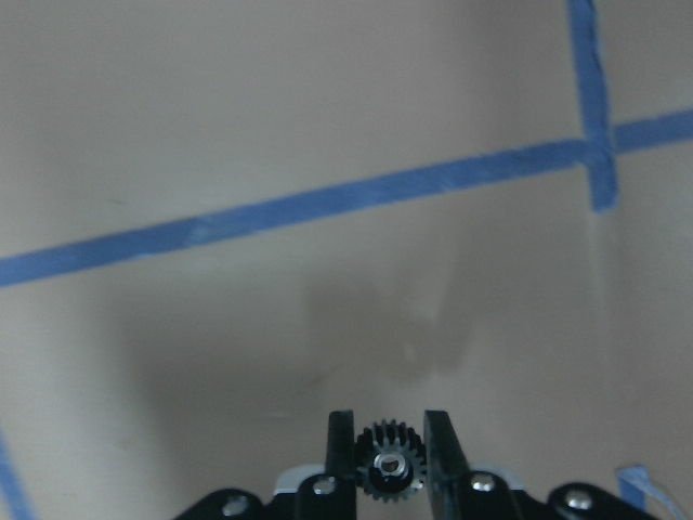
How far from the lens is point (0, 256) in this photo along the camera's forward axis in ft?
0.535

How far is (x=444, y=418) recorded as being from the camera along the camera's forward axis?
0.150m

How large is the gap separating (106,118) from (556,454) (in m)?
0.188

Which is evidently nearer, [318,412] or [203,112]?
[203,112]

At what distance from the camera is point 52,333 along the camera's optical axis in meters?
0.168

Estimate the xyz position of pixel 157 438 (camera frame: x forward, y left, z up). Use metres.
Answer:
(0.176, 0.067, -0.062)

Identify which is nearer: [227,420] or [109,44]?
[109,44]

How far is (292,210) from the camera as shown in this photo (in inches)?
6.32

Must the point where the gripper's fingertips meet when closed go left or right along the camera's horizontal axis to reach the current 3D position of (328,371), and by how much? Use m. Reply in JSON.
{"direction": "left", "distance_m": 0.020}

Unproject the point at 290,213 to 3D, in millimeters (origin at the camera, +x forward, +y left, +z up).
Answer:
(161, 19, 15)

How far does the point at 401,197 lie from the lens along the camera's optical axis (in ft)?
0.526

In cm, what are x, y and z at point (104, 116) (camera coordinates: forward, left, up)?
(15.4, 7.5, 4.5)

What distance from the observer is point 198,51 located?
5.91 inches

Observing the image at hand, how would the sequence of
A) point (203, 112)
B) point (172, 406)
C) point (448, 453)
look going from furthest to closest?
point (172, 406)
point (203, 112)
point (448, 453)

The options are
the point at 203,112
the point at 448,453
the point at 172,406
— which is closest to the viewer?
the point at 448,453

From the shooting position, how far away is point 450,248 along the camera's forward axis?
164 millimetres

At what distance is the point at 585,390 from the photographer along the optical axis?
0.175 m

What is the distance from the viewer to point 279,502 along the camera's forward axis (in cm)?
11.6

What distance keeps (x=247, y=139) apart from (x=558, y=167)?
98 mm

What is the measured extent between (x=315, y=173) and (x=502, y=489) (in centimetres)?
10.2

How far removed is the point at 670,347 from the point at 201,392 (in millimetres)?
162

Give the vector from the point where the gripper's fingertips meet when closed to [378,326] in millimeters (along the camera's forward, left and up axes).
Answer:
(8, 3, 36)

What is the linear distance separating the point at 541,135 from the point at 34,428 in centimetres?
19.8

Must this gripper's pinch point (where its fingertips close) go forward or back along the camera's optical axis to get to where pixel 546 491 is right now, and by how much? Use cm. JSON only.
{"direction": "forward", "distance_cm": 2.2}

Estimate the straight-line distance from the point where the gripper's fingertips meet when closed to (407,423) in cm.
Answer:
1.8

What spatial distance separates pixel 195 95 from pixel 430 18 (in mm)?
74
